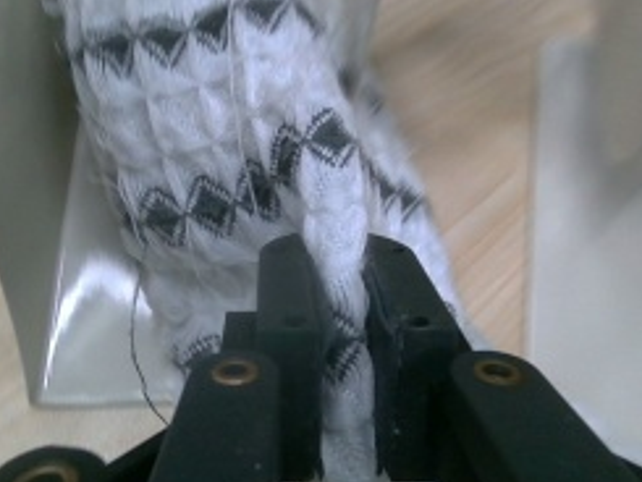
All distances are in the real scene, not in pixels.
need distance point column 514, row 370 to point column 22, row 268 Somewhere around 10.2 centimeters.
need distance point column 53, row 315 to point column 153, row 299 Somewhere around 2.6 centimeters.
need distance point column 352, row 192 to point column 365, row 328 Somewhere around 2.3 centimeters.
Which one is closer to the lens, point column 22, row 268 or point column 483, row 404, in this image? That's point column 483, row 404.
point column 365, row 328 further than 4 centimeters from cam Yes
When you look at this photo, can you tell me which of the two, point column 352, row 192 or point column 514, row 370, is positioned farther away from the camera that took it? My answer is point column 352, row 192.
Report the depth value at point column 153, row 299. It's 12.5 centimeters away.
